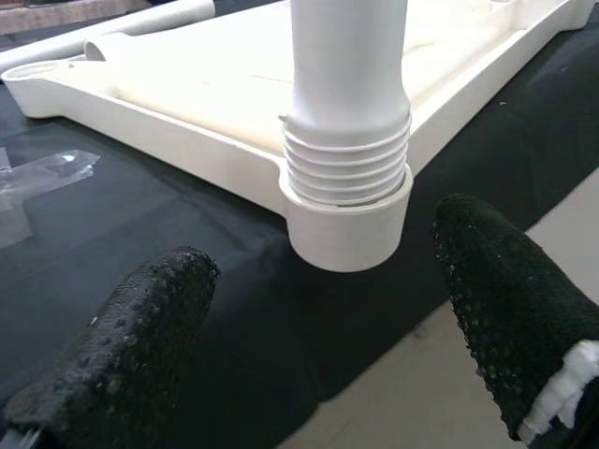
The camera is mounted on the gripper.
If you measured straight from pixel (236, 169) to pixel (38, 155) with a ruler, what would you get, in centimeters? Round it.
19

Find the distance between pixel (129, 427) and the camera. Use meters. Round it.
0.06

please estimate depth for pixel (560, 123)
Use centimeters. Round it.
33

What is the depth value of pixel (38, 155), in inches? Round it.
12

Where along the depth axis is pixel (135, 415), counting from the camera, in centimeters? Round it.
6

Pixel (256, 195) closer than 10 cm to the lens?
No.

